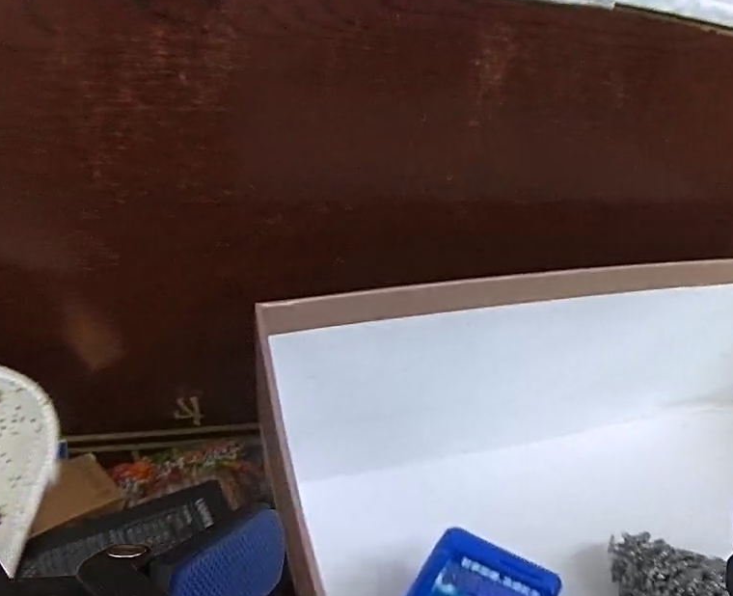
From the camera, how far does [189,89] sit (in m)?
0.27

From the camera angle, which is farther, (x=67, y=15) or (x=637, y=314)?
(x=637, y=314)

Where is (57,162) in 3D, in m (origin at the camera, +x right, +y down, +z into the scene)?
(-0.128, -0.055, 0.271)

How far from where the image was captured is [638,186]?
1.120ft

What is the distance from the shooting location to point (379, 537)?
339mm

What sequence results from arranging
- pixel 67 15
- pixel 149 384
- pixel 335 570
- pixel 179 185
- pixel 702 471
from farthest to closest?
pixel 702 471 → pixel 149 384 → pixel 335 570 → pixel 179 185 → pixel 67 15

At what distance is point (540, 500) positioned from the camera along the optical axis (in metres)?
0.36

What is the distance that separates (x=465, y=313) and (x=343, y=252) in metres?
0.06

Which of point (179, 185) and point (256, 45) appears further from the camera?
point (179, 185)

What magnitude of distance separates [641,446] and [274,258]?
0.23 m

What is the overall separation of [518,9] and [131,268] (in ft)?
0.65

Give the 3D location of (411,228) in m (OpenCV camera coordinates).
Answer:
(0.020, -0.032, 0.329)

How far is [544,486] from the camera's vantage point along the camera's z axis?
1.199ft

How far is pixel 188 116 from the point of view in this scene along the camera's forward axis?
0.28m

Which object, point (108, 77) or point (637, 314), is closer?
point (108, 77)

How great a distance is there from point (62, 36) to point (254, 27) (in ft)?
0.24

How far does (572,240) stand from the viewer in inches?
13.93

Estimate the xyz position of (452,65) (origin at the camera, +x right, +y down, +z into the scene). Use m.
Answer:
(0.033, -0.096, 0.285)

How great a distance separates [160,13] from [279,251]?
11.9cm

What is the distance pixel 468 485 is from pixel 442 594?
0.360ft

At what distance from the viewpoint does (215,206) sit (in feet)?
0.99

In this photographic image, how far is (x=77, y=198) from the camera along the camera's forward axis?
0.28m

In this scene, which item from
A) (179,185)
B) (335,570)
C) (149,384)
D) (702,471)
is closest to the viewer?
(179,185)
